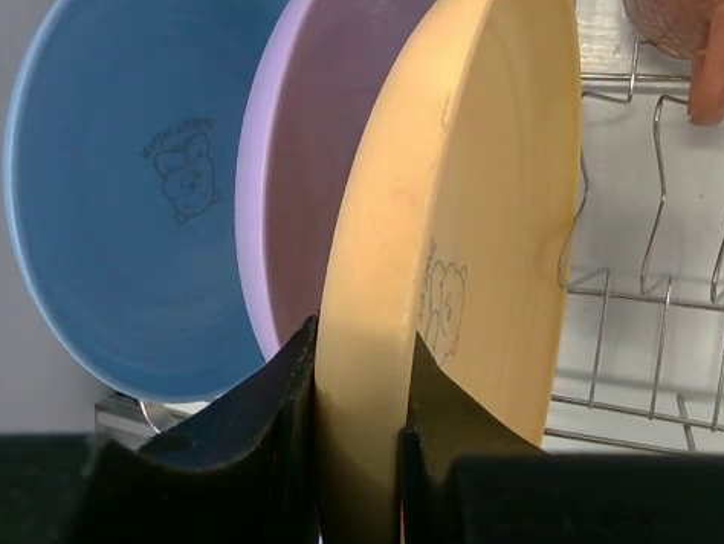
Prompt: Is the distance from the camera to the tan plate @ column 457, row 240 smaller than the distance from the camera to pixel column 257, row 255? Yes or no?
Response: No

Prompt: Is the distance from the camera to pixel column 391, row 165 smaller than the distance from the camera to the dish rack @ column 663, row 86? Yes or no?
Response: Yes

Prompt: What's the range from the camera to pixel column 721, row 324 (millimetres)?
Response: Looks like 312 mm.

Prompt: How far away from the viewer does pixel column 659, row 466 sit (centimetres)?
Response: The camera is 3.3 cm from pixel column 659, row 466.

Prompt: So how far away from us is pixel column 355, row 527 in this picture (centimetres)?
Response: Around 9.4 cm.

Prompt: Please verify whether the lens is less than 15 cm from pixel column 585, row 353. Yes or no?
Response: No

